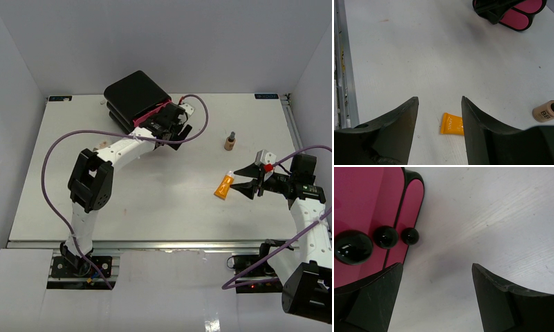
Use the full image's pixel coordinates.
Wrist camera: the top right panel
From the viewpoint of this photo, the spot at <476, 142> is 7.9 cm away.
The vector from the tube located at <452, 125> to the spot at <367, 58> has a length of 27.4 cm.
The photo places the tube located at <452, 125> at a depth of 29.8 cm.
The distance between the lens and the spot at <339, 72> is 35.2 cm.
By my estimate, the spot at <367, 58> is 37.5 cm from the camera.
Between the spot at <525, 3> and the spot at <416, 109>, the more distant from the lens is the spot at <525, 3>.
